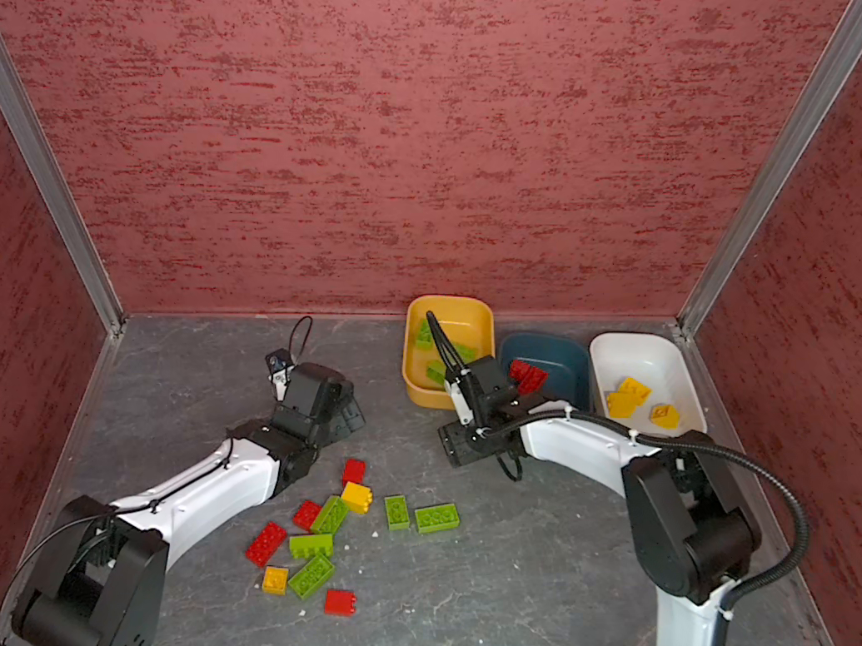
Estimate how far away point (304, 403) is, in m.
0.703
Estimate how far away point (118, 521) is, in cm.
48.7
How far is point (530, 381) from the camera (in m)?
1.106
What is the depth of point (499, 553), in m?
0.926
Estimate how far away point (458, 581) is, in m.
0.896
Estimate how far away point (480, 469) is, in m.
1.026
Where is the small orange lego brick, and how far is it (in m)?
(275, 581), 0.883 m
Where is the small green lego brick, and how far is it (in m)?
(397, 510), 0.947 m
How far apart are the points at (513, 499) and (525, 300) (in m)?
0.443
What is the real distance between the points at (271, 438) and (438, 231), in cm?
59.9
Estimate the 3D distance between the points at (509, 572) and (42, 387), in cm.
83.0
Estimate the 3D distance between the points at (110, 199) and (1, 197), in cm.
18.6
